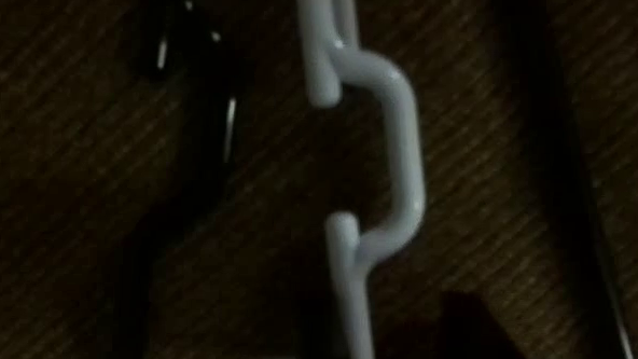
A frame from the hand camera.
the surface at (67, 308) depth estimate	174 millimeters
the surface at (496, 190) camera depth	174 millimeters
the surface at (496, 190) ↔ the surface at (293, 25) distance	56 millimeters
